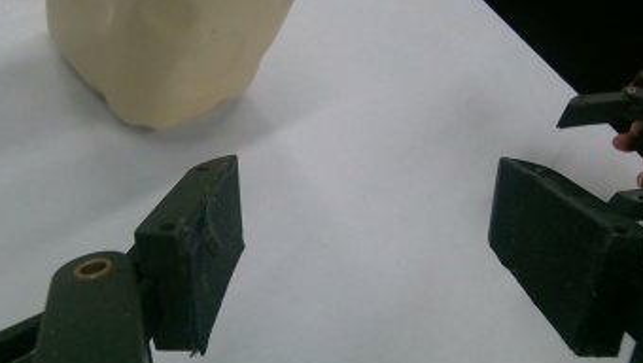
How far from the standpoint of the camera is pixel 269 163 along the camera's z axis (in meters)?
0.227

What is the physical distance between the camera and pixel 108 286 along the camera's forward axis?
0.064 metres

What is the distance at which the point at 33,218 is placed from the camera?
16.1 cm

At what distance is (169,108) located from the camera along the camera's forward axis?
0.601 ft

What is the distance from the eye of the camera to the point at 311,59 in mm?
288

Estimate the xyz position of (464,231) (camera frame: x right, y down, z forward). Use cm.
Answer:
(9.5, 3.3, 27.2)

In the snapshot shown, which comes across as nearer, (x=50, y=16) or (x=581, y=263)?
(x=581, y=263)

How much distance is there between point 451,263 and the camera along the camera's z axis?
25.1cm

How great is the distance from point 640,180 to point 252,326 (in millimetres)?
322

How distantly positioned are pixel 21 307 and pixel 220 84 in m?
0.119

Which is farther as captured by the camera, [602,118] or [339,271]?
[602,118]

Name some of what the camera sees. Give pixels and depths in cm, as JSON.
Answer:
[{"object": "cup", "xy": [171, 33], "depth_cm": 14.5}]

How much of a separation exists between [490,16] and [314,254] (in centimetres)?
40.4

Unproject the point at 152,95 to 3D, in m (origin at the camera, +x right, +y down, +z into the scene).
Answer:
(-0.071, -0.036, 0.173)

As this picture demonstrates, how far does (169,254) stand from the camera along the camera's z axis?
69mm

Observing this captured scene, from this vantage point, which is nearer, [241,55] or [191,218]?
[191,218]

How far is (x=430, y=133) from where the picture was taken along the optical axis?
1.013 ft

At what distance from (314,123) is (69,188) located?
5.45 inches
